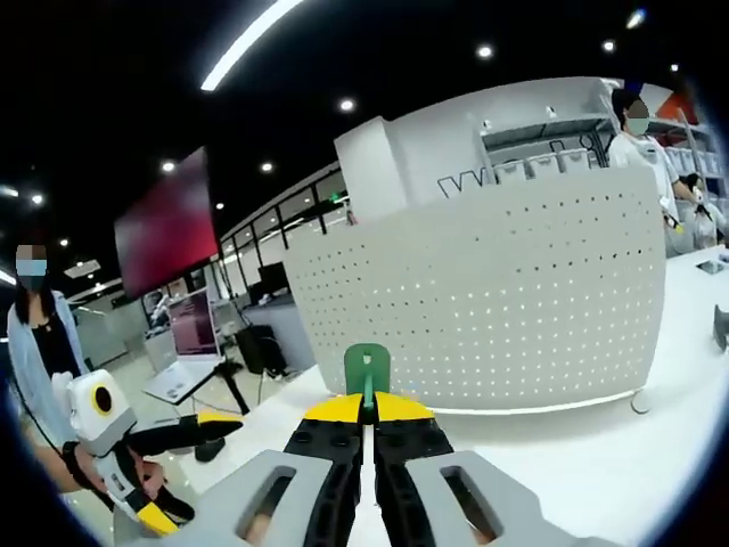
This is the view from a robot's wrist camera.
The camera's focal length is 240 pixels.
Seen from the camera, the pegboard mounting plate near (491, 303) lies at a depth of 12.2 inches.
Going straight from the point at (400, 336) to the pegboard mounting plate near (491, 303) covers 6.5 inches.
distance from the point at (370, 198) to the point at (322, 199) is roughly 59.1 inches
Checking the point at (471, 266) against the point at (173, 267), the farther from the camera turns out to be the point at (173, 267).
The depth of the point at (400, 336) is 15.9 inches.
